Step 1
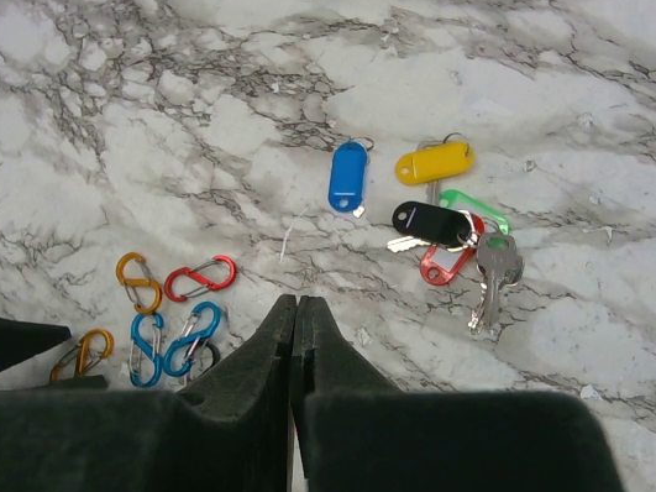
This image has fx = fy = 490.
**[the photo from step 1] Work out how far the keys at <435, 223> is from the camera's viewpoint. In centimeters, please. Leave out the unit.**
29.0

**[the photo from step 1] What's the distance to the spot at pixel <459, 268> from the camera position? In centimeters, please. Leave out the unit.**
28.7

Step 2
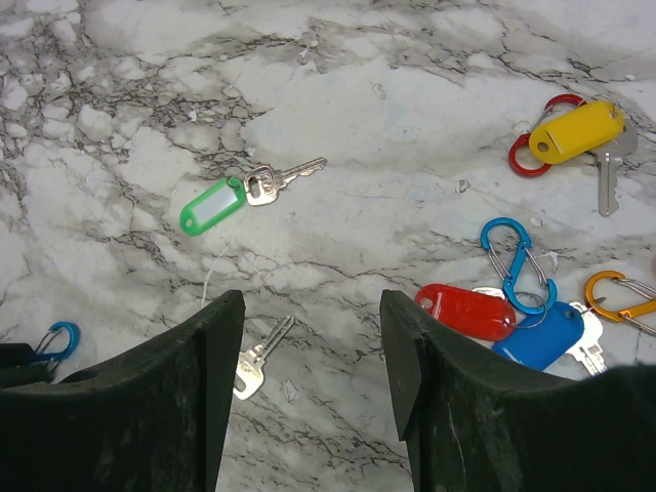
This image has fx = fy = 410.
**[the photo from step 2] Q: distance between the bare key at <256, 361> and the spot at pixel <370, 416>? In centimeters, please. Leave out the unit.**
6.8

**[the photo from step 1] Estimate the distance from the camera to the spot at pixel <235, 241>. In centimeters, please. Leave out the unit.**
32.6

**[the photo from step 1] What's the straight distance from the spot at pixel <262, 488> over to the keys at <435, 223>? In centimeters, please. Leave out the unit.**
24.5

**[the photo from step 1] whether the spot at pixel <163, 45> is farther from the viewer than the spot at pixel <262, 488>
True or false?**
True

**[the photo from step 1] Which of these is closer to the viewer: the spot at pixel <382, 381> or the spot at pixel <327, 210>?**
spot at pixel <382, 381>

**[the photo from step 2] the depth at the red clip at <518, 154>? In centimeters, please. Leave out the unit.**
21.6

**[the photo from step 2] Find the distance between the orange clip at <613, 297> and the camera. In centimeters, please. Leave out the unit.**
18.8

